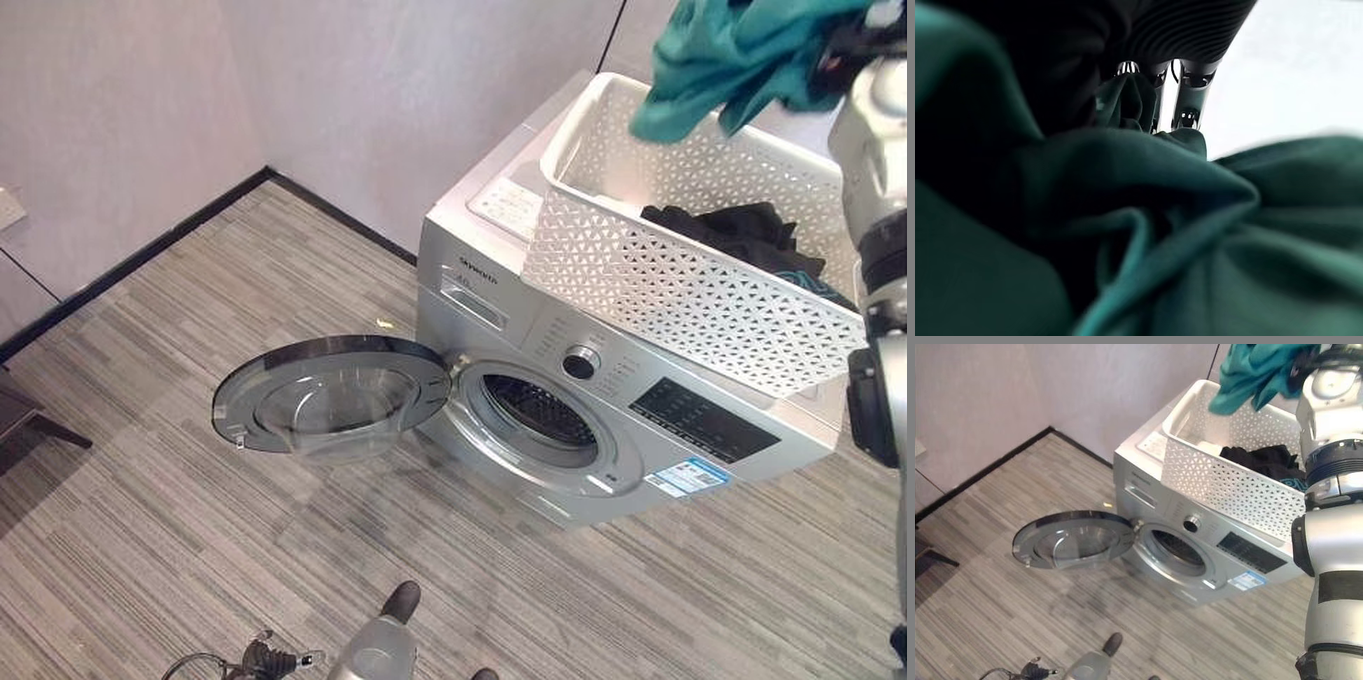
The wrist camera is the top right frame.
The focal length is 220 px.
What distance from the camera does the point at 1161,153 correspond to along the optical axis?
60 mm

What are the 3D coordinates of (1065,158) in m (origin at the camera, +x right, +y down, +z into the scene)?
(-0.017, -0.005, 0.059)

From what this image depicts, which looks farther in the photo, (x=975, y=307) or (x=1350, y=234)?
(x=1350, y=234)

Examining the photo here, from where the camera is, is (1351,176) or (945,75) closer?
(945,75)

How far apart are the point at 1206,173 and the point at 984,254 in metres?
0.058

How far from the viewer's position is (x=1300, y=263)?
5.5cm

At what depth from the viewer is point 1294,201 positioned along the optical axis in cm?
7.2

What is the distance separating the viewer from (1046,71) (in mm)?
74

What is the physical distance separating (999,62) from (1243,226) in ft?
0.245

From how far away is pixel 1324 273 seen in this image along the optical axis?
0.179 feet

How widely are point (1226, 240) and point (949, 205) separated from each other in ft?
0.211

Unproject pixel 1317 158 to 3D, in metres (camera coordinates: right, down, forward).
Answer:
(0.077, -0.008, 0.091)

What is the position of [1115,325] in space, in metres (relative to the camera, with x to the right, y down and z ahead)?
(-0.003, 0.030, 0.045)

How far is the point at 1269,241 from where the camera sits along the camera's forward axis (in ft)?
0.193

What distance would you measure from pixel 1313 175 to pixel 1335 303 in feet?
0.162

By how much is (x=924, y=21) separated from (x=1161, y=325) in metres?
0.076

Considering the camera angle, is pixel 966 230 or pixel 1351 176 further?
pixel 1351 176

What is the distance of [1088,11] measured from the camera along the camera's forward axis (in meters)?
0.099

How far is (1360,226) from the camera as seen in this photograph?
0.216 ft

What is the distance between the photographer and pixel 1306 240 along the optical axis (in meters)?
0.063

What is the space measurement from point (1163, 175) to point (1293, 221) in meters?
0.045
